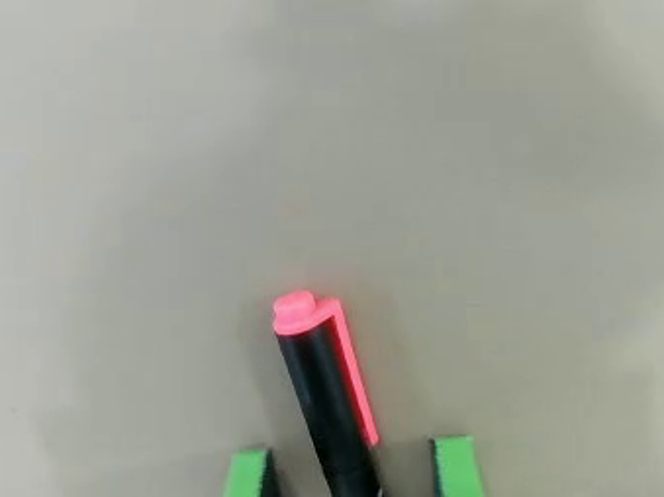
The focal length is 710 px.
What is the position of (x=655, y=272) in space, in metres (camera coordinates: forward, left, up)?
(0.135, -0.066, -0.004)

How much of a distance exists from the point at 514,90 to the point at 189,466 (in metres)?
0.109

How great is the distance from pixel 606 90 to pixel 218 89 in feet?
0.241

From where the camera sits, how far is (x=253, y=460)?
146 mm

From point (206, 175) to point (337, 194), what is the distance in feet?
0.085

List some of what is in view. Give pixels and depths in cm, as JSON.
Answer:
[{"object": "black pink-capped pen", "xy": [345, 415], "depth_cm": 13.8}]

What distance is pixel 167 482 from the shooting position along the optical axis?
16.0cm

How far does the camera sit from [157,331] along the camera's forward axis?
14.8 centimetres

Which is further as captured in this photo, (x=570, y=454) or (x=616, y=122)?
(x=570, y=454)

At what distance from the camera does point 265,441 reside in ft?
0.506

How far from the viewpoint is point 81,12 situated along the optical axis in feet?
0.421

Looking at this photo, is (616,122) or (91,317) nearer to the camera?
(616,122)

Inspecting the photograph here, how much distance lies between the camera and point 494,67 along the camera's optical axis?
0.126m

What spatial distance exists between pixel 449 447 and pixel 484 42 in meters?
0.081

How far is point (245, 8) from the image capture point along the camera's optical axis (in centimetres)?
12.6

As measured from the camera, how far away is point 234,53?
5.08 inches

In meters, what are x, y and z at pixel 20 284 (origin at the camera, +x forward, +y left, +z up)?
(0.147, 0.069, -0.007)
